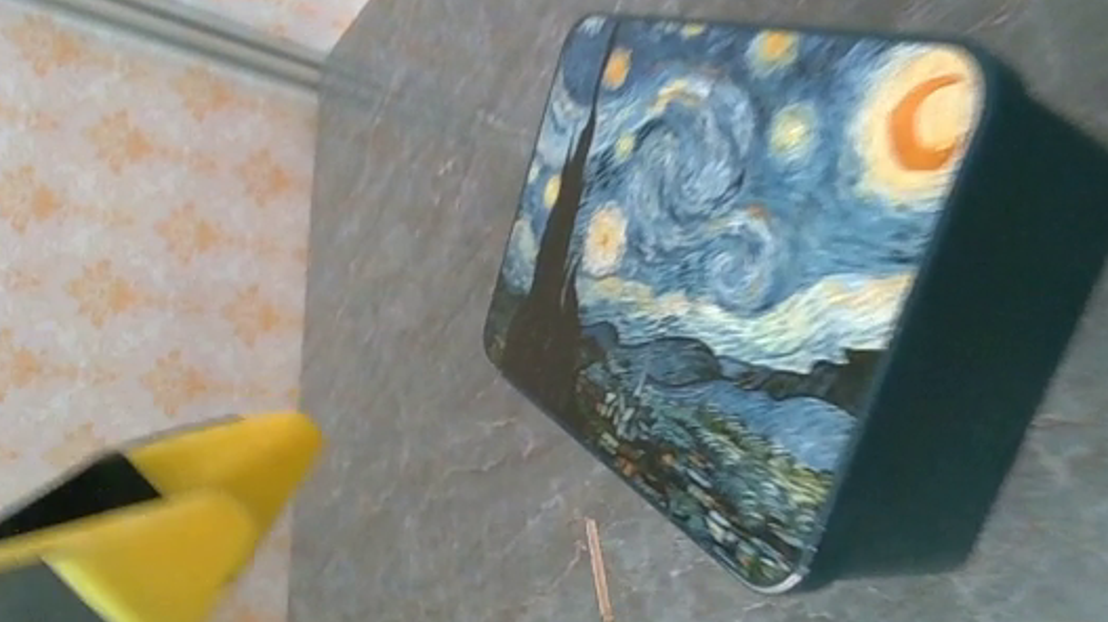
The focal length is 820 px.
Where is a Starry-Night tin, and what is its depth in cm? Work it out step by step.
Location: (804, 259)
Endpoints: (666, 514), (889, 36)
Size in pixels = √((889 − 666)² + (514 − 36)²) = 527 px
True size ≈ 12.7 cm
Distance = focal length × true size ÷ size in pixels = 820 × 12.7 ÷ 527 = 19.8 cm
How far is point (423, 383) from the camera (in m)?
0.531
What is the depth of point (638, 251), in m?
0.241
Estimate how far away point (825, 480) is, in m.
0.180
